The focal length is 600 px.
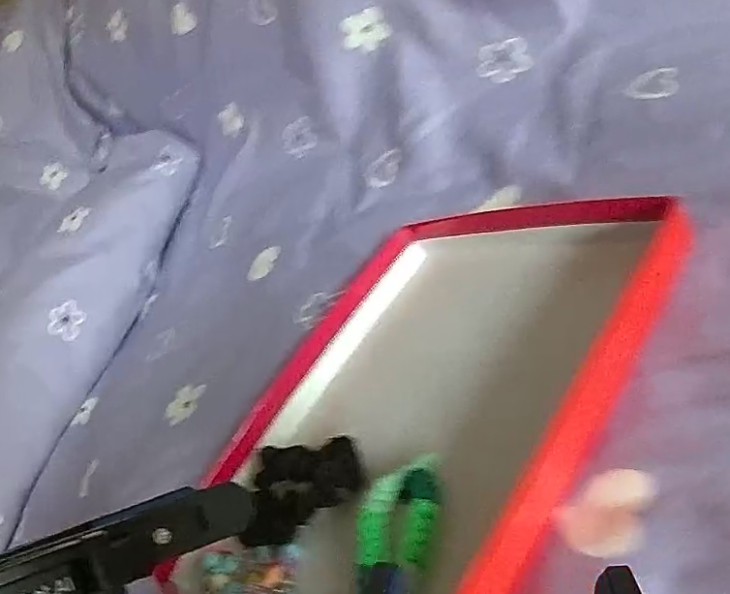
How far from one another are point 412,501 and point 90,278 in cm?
57.2

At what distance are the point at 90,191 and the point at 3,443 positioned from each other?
1.139 ft

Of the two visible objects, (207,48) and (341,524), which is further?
(207,48)

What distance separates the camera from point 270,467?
12.59 inches

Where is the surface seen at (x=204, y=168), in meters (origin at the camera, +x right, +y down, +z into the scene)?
(-0.218, -0.178, 0.774)

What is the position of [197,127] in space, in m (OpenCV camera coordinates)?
(-0.228, -0.231, 0.760)

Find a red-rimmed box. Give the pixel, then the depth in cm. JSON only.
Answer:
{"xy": [577, 440], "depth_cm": 20.8}

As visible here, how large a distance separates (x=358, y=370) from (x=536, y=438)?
0.155 m

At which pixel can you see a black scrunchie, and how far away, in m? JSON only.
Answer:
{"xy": [306, 484], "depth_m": 0.296}

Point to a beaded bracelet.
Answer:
[248, 585]

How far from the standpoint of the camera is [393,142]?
52.6cm

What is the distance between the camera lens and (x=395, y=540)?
24.2 centimetres

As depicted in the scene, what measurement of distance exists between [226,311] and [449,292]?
25.9 cm

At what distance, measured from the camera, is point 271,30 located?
1.947ft

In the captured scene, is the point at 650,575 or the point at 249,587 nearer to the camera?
the point at 650,575

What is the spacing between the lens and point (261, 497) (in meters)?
0.313

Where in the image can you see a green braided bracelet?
[403,517]

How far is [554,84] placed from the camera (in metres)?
0.438

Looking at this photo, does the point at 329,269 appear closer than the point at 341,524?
No

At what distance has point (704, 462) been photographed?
0.179 metres

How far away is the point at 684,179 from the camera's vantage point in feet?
0.969
